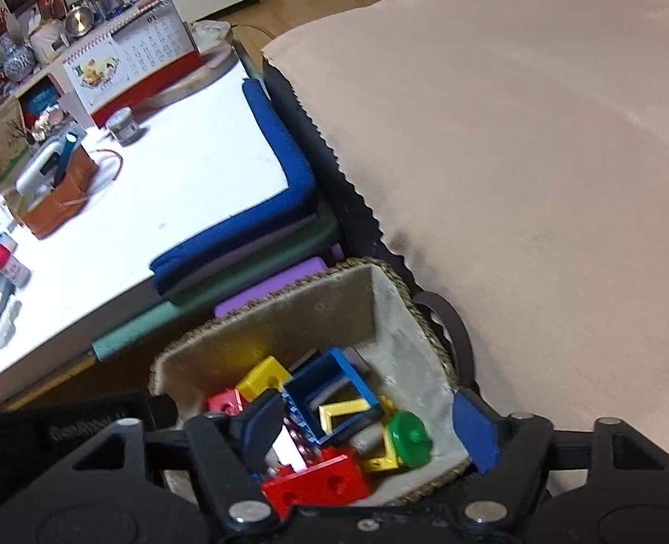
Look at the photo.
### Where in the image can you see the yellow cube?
(x=263, y=377)

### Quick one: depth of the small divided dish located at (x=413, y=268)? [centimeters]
This photo doesn't show any small divided dish.

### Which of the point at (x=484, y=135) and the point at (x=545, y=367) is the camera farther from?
the point at (x=484, y=135)

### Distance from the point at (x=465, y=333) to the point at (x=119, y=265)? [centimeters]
42.0 centimetres

